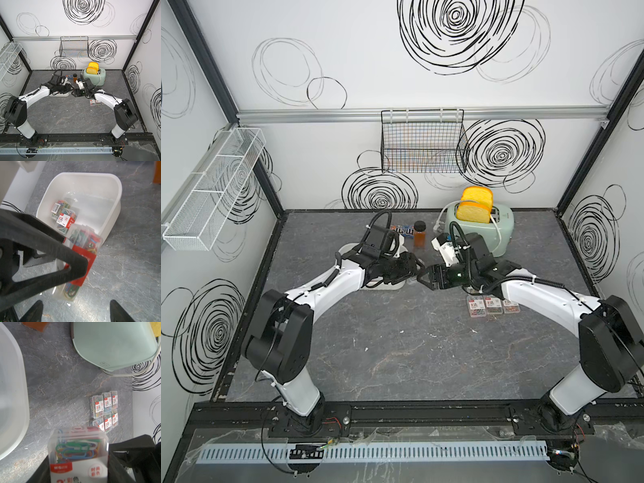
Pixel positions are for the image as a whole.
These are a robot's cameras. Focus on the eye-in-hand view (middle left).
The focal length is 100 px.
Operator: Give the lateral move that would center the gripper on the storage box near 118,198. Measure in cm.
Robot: right 7.4
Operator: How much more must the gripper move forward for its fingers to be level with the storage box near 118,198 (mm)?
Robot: 134
